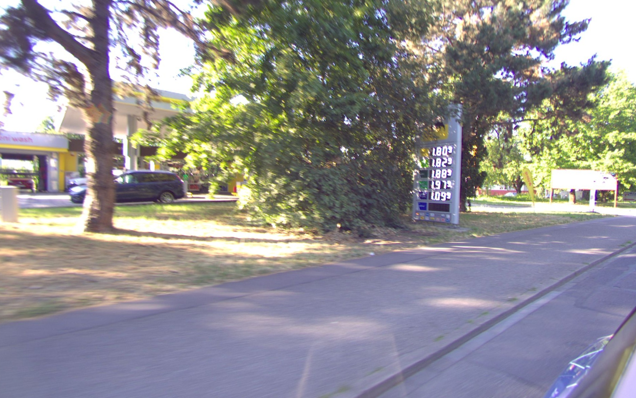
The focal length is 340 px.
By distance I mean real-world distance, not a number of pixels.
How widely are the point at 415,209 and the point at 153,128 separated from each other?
9.31 m

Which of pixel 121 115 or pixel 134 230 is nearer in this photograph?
pixel 134 230

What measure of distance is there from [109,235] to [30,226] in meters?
1.98

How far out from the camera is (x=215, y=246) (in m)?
7.25

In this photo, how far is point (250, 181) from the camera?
407 inches

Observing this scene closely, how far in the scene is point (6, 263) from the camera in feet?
17.3

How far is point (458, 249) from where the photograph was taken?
7845 millimetres

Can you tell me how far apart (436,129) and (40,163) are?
29.5 m

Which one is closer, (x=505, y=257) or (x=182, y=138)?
(x=505, y=257)

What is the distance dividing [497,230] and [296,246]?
23.6 feet

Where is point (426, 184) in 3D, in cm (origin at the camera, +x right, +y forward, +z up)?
(403, 1252, 50)

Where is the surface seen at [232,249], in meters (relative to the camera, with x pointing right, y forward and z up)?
(-1.80, 7.05, -1.02)

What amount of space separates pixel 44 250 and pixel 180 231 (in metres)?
2.94

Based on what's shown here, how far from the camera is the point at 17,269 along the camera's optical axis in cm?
486

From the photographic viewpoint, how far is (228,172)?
29.9ft

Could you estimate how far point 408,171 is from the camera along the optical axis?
13828mm

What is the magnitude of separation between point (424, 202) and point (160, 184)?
11.1 metres

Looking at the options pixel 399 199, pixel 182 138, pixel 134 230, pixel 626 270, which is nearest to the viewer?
pixel 626 270

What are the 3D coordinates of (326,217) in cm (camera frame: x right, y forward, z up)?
(25, 941, -50)

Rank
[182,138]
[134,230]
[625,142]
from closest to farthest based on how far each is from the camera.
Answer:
[134,230] → [182,138] → [625,142]

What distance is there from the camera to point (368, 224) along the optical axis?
10231mm

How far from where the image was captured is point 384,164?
1130 cm

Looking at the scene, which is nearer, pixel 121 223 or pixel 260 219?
pixel 121 223
